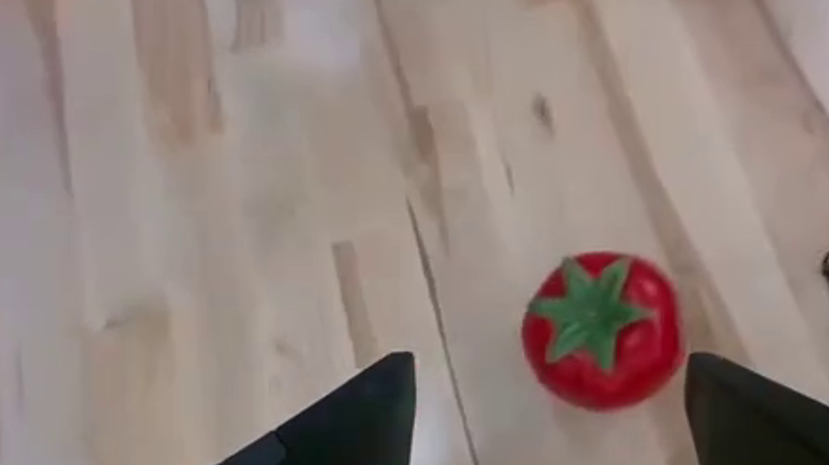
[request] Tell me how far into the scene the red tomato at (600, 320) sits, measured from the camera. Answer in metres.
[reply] I'd estimate 0.243 m.
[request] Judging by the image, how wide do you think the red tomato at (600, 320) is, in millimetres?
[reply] Maybe 64 mm.
